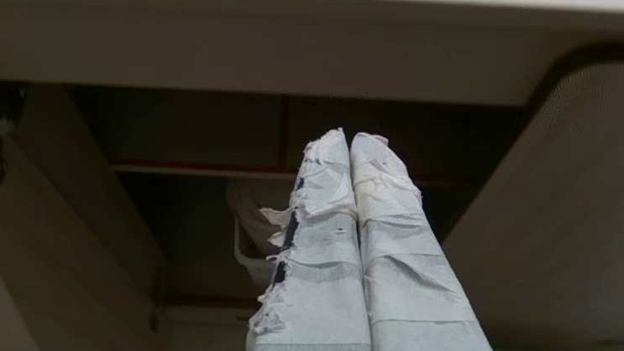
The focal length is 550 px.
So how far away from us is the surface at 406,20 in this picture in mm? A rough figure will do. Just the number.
293
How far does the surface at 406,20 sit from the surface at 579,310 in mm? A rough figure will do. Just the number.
694
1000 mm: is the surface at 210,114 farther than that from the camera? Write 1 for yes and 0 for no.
0
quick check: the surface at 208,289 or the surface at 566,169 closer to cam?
surface at 566,169
